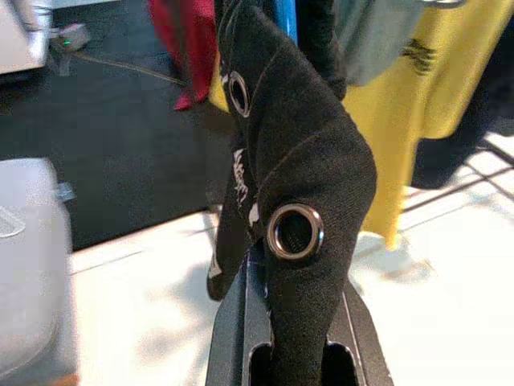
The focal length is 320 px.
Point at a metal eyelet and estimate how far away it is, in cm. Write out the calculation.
Location: (238, 90)
Opposite edges: (234, 71), (244, 117)
Size in pixels = sqrt((244 - 234)**2 + (117 - 71)**2) = 47 px
Real size ~ 1.5 cm
Depth = focal length * real size / size in pixels = 320 * 1.5 / 47 = 10.2 cm
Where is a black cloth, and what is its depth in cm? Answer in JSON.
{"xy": [300, 149], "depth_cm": 7.1}
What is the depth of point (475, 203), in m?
0.994
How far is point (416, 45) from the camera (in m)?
0.412
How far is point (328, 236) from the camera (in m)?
0.066
